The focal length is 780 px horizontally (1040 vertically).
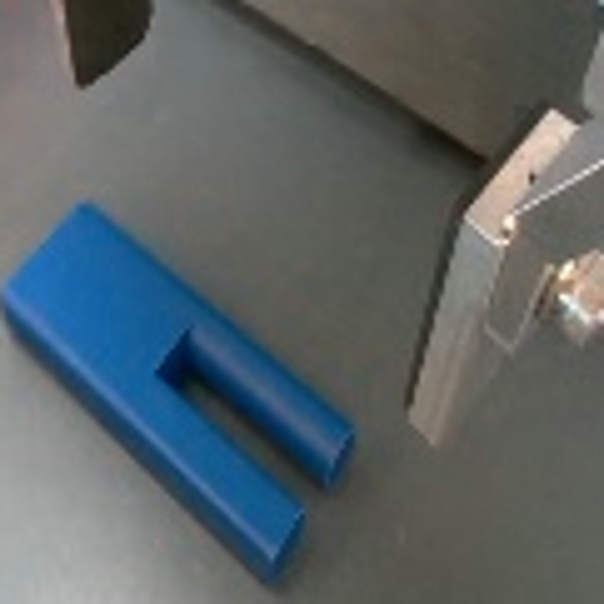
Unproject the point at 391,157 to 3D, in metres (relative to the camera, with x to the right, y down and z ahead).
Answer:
(0.030, -0.037, 0.273)

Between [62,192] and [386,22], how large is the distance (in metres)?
0.119

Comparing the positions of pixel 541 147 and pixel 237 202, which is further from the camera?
pixel 237 202

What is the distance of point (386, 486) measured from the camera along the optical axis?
0.216 meters

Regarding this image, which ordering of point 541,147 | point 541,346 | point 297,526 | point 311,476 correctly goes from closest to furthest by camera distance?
point 541,147 → point 297,526 → point 311,476 → point 541,346

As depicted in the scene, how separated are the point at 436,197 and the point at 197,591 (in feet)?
0.421

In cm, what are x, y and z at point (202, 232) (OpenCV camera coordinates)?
(-3.3, -1.7, 25.3)

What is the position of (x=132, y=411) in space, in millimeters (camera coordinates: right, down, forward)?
(-45, 22, 204)

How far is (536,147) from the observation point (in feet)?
0.371

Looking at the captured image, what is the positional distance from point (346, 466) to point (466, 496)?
1.29 inches

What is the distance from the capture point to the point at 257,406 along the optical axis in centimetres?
21.2

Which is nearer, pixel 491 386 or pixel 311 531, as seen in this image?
pixel 311 531

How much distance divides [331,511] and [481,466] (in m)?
0.043

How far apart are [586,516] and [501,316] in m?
0.122

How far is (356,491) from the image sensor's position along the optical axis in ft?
0.704

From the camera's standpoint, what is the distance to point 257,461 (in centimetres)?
21.6

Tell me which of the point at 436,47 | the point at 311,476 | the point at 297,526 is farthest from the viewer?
the point at 436,47

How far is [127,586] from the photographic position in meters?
0.197

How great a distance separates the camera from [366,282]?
0.248 meters

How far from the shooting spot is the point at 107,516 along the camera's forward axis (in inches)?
8.09

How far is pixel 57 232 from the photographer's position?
0.229 metres

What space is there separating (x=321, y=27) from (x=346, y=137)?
3.2cm

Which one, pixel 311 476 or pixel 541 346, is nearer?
pixel 311 476
